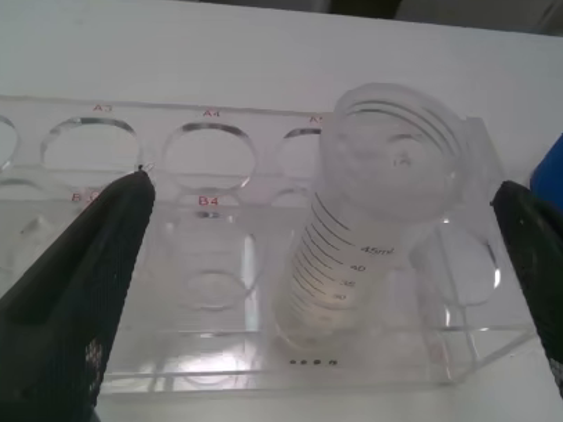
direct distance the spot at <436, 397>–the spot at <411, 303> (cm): 3.8
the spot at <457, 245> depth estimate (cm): 16.7
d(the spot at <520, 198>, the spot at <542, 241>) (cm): 1.5
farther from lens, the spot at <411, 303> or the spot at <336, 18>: spot at <336, 18>
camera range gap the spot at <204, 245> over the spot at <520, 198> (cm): 6.7
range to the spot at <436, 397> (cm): 17.7
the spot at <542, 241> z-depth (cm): 9.8
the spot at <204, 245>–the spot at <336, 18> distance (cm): 20.7
